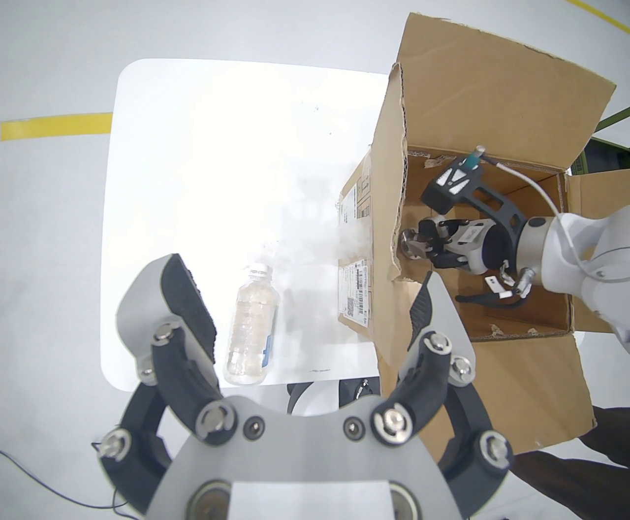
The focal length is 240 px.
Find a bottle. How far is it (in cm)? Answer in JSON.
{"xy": [250, 327], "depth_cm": 35.3}
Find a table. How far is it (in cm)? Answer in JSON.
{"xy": [197, 147], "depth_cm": 41.2}
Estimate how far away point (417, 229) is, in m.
0.449
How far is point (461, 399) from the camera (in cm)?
7.8
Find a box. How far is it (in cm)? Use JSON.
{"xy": [492, 89], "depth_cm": 24.3}
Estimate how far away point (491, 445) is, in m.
0.065
